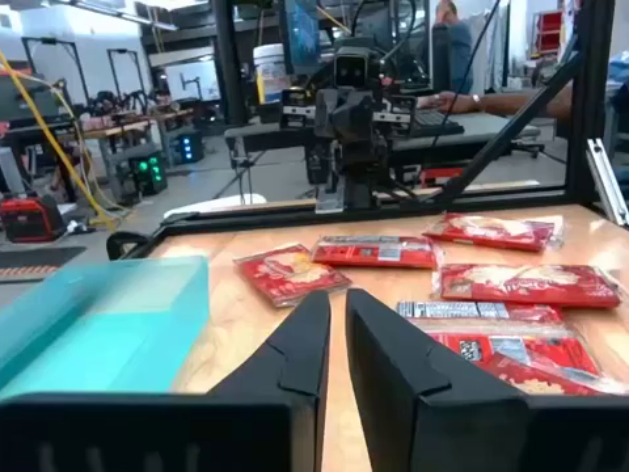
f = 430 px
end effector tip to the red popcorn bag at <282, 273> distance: 44.2cm
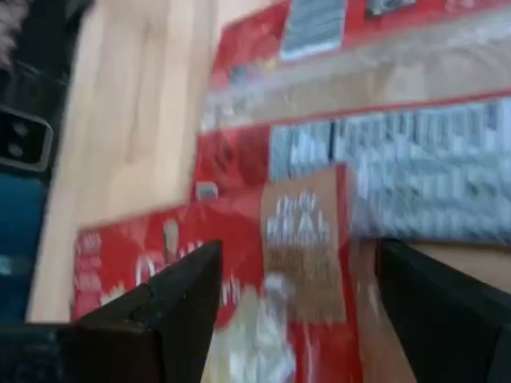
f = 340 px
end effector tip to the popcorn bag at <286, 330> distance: 2.5cm
